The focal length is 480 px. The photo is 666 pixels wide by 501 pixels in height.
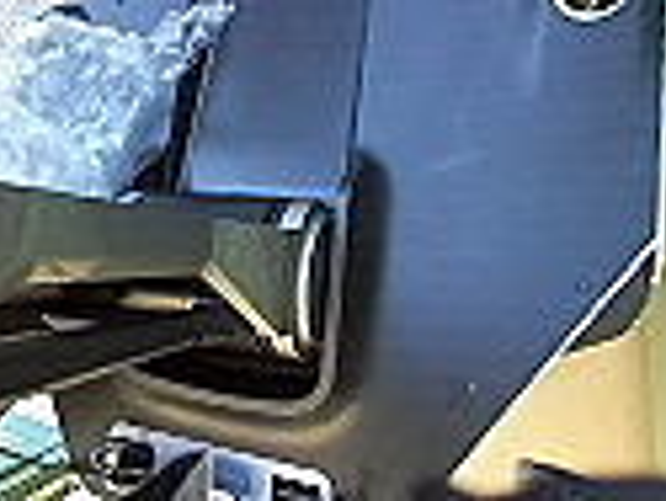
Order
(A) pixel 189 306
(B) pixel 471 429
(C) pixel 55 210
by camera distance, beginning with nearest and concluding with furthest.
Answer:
(C) pixel 55 210
(A) pixel 189 306
(B) pixel 471 429

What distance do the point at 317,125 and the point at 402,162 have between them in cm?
9.1

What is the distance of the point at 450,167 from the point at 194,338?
24.4 centimetres

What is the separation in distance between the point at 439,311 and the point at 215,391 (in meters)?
0.195

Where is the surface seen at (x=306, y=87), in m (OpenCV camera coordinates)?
(-0.025, -0.153, 0.452)

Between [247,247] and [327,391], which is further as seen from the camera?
[327,391]

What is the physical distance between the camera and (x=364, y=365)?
0.387 m

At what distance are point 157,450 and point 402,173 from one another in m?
0.338

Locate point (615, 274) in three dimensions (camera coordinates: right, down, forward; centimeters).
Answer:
(20.3, 1.7, 36.4)

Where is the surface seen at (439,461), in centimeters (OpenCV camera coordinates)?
(8.0, 16.0, 37.1)

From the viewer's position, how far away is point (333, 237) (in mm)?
372

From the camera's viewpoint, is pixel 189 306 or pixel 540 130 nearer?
pixel 189 306

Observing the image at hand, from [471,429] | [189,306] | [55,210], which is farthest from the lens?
[471,429]

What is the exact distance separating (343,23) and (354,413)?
34.4 centimetres

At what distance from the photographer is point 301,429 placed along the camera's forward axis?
1.292 ft

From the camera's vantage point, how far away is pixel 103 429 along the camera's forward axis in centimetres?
46.3

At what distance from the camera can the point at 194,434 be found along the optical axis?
1.404 feet

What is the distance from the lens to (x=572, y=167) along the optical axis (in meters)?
0.379

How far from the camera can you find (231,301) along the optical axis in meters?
0.289

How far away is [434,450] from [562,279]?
0.160 meters

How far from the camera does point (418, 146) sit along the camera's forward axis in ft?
1.324

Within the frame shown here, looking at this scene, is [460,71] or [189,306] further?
[460,71]

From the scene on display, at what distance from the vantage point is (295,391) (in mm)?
382
